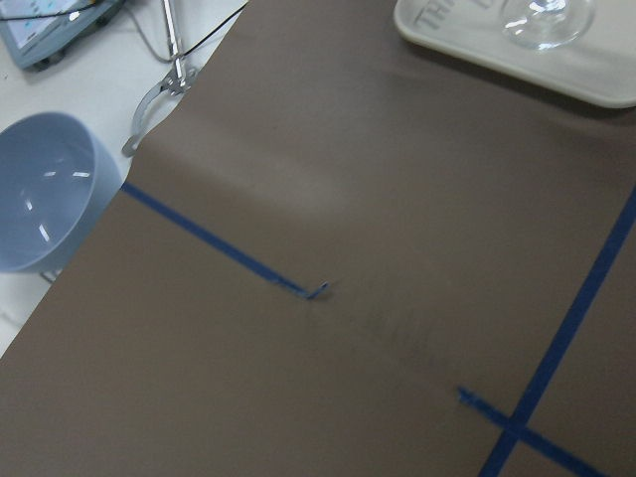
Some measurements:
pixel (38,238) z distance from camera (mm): 487
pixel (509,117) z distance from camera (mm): 361
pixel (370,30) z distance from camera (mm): 426
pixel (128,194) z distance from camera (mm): 447
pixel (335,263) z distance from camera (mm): 366
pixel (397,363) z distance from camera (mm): 329
